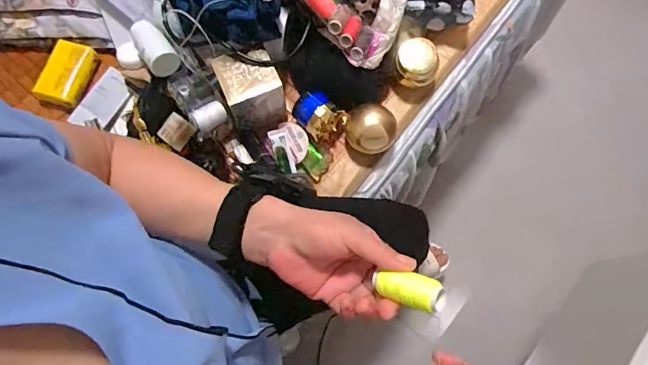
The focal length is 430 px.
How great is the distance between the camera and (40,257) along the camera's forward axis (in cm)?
21.4

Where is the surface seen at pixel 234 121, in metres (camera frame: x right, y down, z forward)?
(-0.132, -0.091, 0.637)

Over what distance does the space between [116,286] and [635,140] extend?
65.81 inches

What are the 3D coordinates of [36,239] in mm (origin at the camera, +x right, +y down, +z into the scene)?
(-143, 28, 213)

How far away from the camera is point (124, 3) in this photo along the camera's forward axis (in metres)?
0.640

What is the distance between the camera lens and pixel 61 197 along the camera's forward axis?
0.221 meters

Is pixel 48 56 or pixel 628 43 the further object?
pixel 628 43

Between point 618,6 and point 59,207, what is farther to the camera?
point 618,6

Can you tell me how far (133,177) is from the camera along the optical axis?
0.376m

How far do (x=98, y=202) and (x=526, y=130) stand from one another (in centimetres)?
171.4

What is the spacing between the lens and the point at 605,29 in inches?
57.22

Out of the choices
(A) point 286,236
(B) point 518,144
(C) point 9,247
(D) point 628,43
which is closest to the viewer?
(C) point 9,247

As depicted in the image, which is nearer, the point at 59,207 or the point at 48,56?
the point at 59,207

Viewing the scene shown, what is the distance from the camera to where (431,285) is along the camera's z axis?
30.7 centimetres

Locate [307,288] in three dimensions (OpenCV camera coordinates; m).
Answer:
(-0.014, 0.087, 0.354)

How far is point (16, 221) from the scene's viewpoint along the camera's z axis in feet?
0.681

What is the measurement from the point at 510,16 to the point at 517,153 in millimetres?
1071

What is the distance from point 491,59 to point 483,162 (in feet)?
3.275

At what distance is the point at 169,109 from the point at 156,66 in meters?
0.061

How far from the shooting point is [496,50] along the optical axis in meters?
0.741

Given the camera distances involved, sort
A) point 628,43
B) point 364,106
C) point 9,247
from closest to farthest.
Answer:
point 9,247, point 364,106, point 628,43

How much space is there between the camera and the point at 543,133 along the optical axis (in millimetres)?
1628

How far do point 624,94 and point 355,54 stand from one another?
129.4cm
